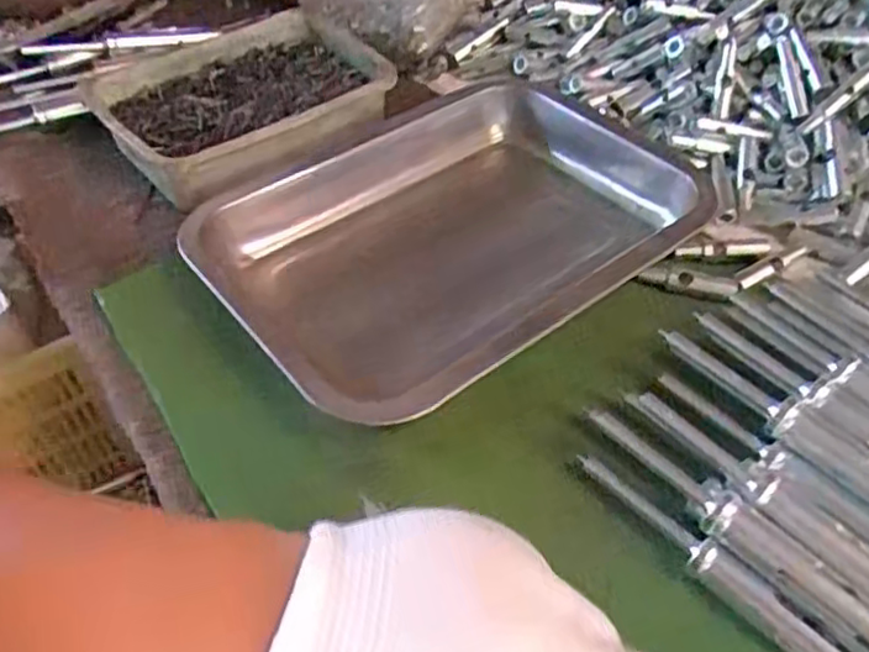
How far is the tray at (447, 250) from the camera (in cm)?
44.2
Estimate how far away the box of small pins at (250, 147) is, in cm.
51.0
